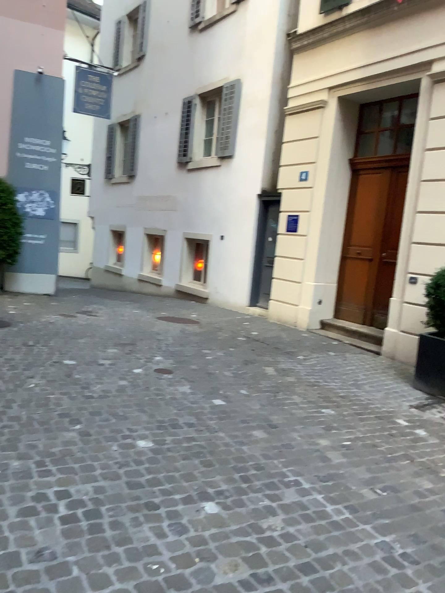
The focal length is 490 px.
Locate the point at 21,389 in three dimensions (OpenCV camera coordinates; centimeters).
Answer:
(-143, 71, 352)

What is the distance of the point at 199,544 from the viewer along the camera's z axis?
212cm

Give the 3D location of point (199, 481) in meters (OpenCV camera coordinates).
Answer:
(-0.12, 1.03, 2.66)

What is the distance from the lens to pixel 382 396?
475 cm

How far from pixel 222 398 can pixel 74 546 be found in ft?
7.37

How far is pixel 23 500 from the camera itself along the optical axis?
222cm

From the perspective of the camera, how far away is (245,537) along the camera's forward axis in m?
2.23

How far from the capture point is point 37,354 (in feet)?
14.5

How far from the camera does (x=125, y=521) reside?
2.19 metres

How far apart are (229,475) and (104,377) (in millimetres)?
1724

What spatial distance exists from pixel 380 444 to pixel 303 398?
91cm

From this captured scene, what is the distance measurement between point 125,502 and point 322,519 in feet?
3.25

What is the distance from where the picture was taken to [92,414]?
10.8 feet

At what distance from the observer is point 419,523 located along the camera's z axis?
8.45 ft

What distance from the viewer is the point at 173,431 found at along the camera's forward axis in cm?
326

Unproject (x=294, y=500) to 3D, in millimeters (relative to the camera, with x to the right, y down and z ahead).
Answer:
(388, 1123, 2631)
